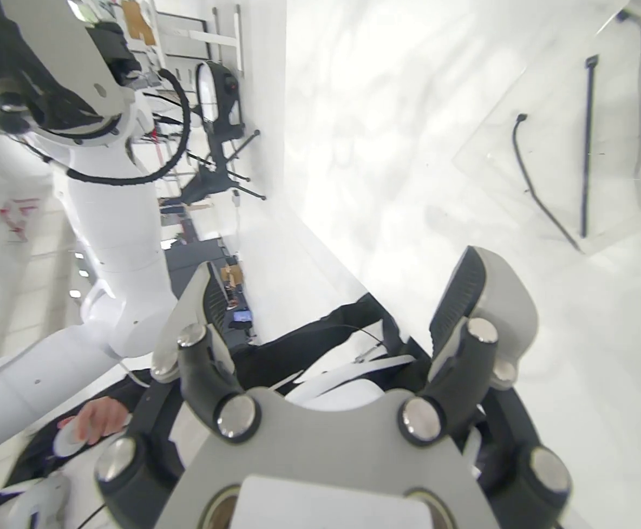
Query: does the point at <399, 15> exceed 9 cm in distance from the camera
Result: yep
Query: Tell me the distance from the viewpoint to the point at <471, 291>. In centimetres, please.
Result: That's 8.1 cm.
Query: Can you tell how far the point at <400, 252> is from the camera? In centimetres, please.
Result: About 26.5 cm from the camera.
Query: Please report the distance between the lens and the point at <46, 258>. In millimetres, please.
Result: Looks like 3942 mm.
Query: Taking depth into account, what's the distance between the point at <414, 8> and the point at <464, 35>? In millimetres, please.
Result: I'd say 55 mm.
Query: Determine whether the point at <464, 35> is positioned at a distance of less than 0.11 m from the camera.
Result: nope
